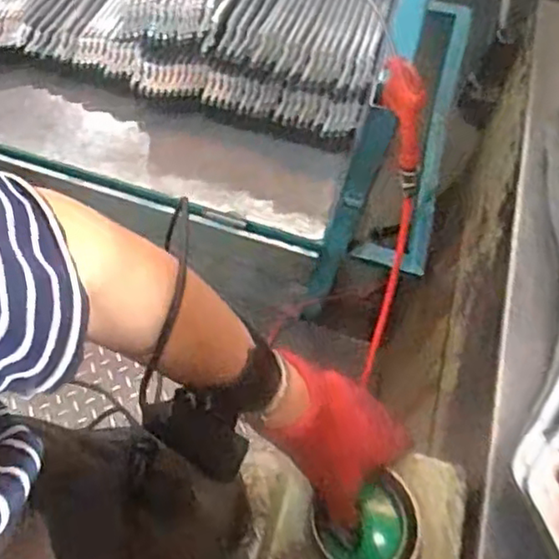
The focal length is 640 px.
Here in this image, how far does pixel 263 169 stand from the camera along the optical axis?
3.849ft

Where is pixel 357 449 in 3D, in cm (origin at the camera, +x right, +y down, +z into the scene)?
(5.2, 11.9, 53.0)

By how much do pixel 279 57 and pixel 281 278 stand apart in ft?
1.437

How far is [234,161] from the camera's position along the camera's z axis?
1181 millimetres

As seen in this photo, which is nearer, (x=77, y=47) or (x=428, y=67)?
(x=77, y=47)

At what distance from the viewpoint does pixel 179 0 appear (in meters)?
1.020

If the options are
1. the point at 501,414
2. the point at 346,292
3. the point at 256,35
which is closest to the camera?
the point at 501,414

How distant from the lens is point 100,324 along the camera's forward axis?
0.383 metres

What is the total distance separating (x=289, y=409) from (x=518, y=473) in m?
0.162

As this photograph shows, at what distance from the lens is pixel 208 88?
1.123 meters

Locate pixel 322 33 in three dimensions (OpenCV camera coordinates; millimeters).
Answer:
(70, -412, 1030)

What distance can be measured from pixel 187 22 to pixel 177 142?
0.813 feet

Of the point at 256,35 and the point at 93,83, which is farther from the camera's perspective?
the point at 93,83

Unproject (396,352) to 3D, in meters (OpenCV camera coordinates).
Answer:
(0.173, 0.099, 1.097)

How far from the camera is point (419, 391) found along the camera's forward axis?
0.985 meters

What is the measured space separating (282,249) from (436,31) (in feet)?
2.086

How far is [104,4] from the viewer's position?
1.146m

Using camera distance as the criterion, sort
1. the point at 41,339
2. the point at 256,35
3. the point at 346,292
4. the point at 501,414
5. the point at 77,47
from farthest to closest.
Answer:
the point at 346,292
the point at 77,47
the point at 256,35
the point at 501,414
the point at 41,339

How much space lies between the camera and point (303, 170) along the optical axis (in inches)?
45.86

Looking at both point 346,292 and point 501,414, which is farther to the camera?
point 346,292

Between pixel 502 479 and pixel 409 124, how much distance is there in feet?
1.227

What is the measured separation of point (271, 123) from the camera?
45.26 inches

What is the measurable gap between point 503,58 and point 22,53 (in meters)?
0.878
